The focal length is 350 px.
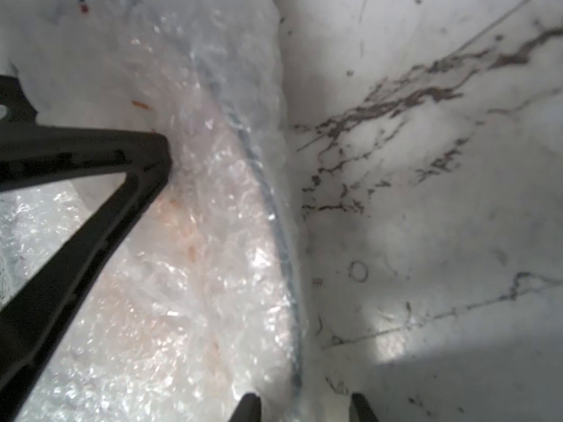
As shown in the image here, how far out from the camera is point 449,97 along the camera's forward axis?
0.07m

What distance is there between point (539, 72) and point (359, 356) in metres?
0.07

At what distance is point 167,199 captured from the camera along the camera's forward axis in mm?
122

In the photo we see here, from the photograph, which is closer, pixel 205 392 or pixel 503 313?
pixel 503 313

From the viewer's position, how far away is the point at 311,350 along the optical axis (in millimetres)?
98

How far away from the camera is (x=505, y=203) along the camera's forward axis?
0.219 feet

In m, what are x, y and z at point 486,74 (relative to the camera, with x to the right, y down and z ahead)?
(0.040, -0.025, 0.066)

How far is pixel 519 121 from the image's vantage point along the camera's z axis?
6.4 cm

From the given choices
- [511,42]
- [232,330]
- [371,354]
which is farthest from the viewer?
[232,330]

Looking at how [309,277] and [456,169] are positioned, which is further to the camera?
[309,277]

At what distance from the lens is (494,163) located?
0.220ft

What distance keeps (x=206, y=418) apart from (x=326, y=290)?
75 millimetres

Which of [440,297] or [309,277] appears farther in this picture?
[309,277]

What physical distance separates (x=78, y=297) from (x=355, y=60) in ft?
0.29

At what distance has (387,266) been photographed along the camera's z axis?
8.3 cm

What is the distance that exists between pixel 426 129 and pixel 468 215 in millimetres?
19

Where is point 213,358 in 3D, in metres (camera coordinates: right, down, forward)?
(-0.024, 0.049, 0.124)

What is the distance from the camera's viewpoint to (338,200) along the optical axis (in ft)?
0.29

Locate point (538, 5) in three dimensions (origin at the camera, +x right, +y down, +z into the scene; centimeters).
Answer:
(4.6, -3.4, 6.0)

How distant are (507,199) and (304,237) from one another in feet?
0.17

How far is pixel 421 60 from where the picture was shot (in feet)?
0.24

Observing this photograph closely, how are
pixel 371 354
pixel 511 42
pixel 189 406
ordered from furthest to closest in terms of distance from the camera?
1. pixel 189 406
2. pixel 371 354
3. pixel 511 42
